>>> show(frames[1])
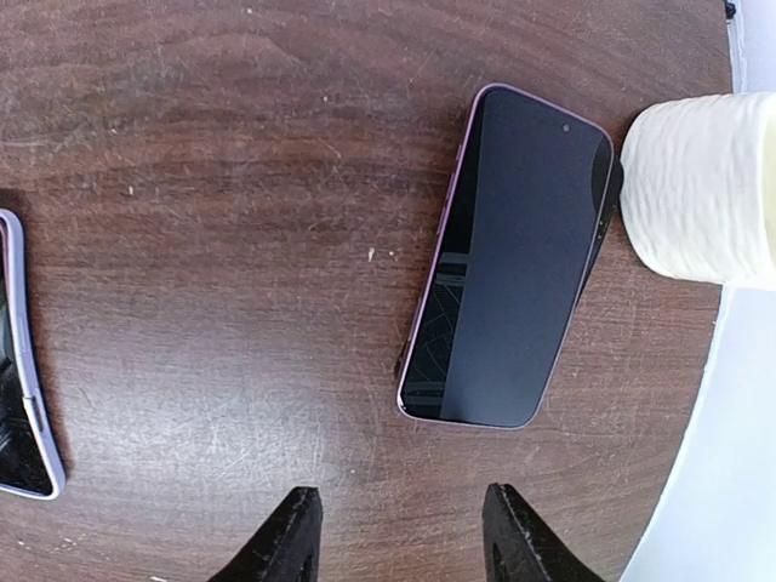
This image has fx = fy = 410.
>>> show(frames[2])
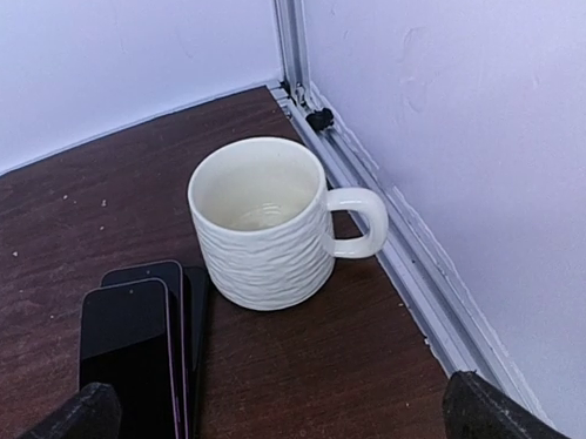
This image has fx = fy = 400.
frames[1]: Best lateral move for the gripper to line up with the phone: right.
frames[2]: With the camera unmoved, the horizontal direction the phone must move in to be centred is right.
